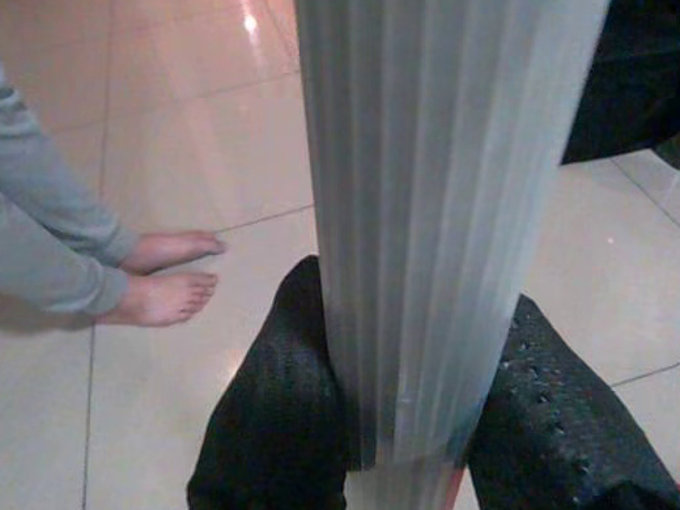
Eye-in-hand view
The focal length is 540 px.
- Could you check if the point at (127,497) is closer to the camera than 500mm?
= no
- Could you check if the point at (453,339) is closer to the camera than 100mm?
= yes
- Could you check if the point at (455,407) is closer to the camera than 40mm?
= no
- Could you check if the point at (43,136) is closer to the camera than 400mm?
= no
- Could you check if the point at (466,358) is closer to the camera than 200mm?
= yes
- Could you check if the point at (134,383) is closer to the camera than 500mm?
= no
